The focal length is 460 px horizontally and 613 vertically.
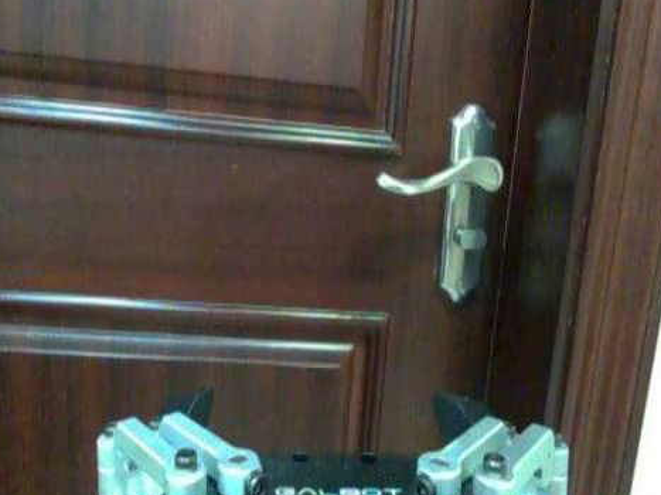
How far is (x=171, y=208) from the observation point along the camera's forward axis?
1.580ft

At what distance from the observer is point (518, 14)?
1.628 feet

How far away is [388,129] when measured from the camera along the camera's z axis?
49.9cm

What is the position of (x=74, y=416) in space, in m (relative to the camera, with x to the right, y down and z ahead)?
(-0.289, 0.143, 0.501)

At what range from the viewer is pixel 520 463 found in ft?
0.473

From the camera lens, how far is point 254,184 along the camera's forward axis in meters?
0.490

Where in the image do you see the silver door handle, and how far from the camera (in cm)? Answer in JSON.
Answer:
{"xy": [457, 194], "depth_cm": 50.1}

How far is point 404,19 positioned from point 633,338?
312mm

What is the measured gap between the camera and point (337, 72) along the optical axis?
48.6 centimetres

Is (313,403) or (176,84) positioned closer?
(176,84)

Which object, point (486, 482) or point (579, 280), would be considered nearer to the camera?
point (486, 482)

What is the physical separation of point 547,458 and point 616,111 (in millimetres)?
323

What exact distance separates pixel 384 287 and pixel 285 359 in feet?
0.420

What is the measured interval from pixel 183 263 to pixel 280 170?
0.130 m

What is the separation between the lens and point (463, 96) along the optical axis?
504 millimetres

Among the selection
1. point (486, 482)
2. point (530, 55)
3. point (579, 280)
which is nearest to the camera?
point (486, 482)

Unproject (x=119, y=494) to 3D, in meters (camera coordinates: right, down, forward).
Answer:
(-0.074, 0.065, 0.156)

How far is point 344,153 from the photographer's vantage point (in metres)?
0.497
